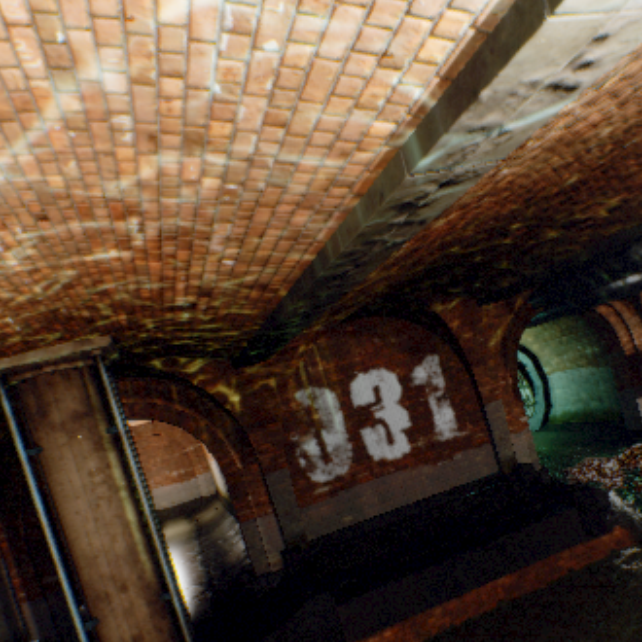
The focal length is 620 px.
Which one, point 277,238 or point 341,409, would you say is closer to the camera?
point 277,238

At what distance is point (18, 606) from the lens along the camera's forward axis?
10754 mm

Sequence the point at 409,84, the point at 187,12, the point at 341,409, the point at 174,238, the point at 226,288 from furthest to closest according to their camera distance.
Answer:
the point at 341,409, the point at 226,288, the point at 174,238, the point at 409,84, the point at 187,12

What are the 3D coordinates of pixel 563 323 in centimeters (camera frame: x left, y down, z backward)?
(-705, 12, -1744)

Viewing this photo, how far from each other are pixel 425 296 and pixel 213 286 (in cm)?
651

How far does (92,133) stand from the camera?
3043 mm

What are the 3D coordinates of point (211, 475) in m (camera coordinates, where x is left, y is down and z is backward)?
(5.32, 7.84, -31.07)

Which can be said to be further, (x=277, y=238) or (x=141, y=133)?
(x=277, y=238)

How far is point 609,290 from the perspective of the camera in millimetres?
12502

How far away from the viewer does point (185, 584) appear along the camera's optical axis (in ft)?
51.1

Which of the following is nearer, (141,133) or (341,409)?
(141,133)

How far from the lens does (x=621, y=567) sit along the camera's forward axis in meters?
10.4

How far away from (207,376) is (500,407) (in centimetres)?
642

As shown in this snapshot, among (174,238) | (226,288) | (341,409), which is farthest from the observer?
(341,409)

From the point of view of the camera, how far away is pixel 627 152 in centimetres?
579

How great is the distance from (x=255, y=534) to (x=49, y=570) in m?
3.59

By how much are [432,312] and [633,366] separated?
6.15m

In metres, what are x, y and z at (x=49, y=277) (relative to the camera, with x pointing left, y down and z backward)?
(1.97, -0.27, -5.06)

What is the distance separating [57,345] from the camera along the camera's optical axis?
7.65 m

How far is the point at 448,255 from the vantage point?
28.5 feet

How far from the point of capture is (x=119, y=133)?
3.07 meters

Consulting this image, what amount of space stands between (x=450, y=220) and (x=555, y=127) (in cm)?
209

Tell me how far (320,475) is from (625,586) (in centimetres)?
655
